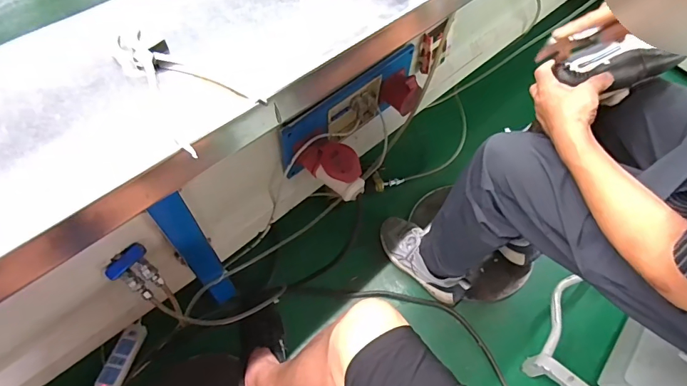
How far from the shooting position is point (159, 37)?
45.5 cm

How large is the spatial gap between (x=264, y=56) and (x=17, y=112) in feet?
0.81

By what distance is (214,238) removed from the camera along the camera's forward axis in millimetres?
792

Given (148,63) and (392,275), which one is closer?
(148,63)

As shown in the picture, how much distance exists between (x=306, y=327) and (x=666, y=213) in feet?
2.54

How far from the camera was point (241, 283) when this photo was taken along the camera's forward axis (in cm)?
105.4

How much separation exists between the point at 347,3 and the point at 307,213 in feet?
2.30

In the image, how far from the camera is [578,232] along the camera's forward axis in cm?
57.1

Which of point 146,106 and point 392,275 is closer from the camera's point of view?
point 146,106

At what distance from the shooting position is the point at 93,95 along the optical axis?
41.4cm

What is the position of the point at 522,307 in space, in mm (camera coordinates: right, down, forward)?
(455, 292, 1055)

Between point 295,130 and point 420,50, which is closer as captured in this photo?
point 295,130

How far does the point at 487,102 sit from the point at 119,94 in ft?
3.54

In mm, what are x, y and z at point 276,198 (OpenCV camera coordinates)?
(-142, 11, 866)

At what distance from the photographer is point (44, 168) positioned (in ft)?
1.19

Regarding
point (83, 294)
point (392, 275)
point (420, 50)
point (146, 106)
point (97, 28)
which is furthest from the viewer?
point (392, 275)

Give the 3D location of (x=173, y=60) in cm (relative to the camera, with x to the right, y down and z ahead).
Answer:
(-18.3, -14.3, 43.7)

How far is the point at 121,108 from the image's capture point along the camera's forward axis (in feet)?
1.32

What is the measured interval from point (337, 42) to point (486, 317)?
84.5cm

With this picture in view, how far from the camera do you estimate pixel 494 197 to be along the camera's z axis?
676 millimetres

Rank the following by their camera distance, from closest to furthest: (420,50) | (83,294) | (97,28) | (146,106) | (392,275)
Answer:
1. (146,106)
2. (97,28)
3. (83,294)
4. (420,50)
5. (392,275)

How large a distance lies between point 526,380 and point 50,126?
1026 mm

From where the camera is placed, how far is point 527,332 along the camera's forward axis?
1.04 m
